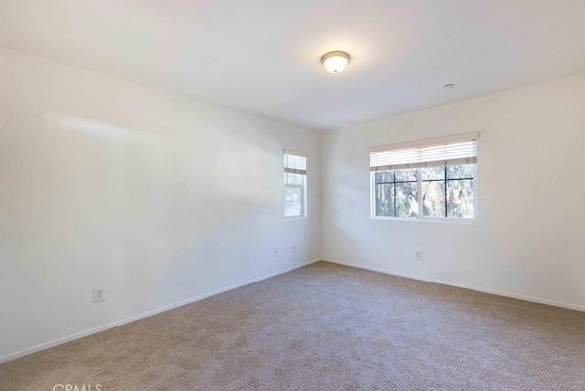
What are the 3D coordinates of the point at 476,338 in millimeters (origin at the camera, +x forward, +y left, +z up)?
(2393, -1611, -1248)

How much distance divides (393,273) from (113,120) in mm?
4169

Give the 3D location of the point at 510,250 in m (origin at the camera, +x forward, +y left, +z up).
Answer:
(3.27, -2.62, -0.66)

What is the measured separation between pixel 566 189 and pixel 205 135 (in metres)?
4.18

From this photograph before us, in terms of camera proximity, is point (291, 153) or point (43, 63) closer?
point (43, 63)

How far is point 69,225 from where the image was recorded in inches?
101

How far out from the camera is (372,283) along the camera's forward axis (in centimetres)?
388

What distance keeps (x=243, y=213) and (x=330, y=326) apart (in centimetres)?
194

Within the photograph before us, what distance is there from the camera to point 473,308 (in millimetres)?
3004

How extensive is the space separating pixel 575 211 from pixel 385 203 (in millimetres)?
2209

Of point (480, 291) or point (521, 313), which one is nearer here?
point (521, 313)

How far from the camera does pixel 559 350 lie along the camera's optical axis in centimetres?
218

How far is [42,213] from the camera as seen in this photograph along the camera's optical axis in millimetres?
2420

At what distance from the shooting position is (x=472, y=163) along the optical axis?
355 centimetres

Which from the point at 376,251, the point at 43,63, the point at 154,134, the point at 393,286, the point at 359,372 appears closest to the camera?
the point at 359,372

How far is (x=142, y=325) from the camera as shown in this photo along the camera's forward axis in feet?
9.24

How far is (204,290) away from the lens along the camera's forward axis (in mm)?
3522

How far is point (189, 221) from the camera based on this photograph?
3.38 metres

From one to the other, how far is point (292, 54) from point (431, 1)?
3.61 feet

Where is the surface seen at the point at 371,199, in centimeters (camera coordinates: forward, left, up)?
(459, -133, -7)

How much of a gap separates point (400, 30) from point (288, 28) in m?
0.84

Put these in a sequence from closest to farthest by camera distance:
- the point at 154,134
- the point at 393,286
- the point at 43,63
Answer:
the point at 43,63 → the point at 154,134 → the point at 393,286
